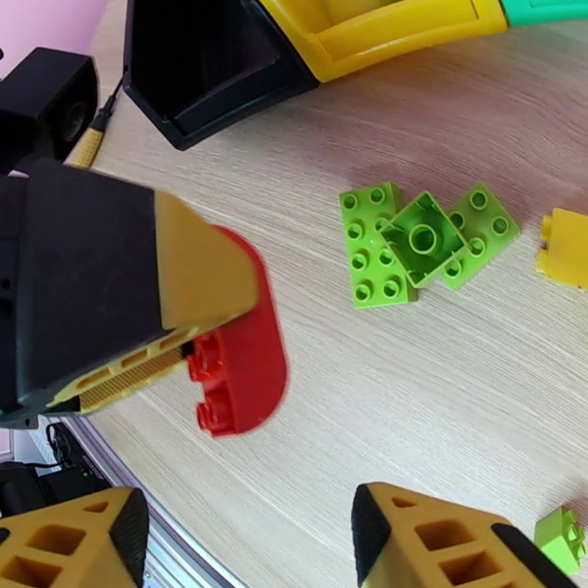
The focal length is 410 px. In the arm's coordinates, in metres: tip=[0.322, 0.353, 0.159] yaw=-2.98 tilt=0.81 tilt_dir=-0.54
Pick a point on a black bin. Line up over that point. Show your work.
Black bin: pixel (183, 57)
Going straight down, the gripper lands at: (420, 394)
Gap right in the picture: about -0.159 m
Gap up in the picture: about 0.252 m
Picture right, in the arm's axes = (cos(yaw), sin(yaw)) = (cos(-2.98), sin(-2.98)) = (-0.987, -0.161)
Picture up, in the arm's axes = (-sin(yaw), cos(yaw)) = (0.161, -0.987)
Move = gap right * picture right + gap up * picture up = -0.159 * (-0.987, -0.161) + 0.252 * (0.161, -0.987) = (0.198, -0.223) m
New position = tip + move = (0.322, 0.353) + (0.198, -0.223) = (0.520, 0.130) m
Length of the move = sqrt(0.198^2 + (-0.223)^2) = 0.298 m
Lined up already (within 0.02 m)? 0.298 >= 0.02, so no
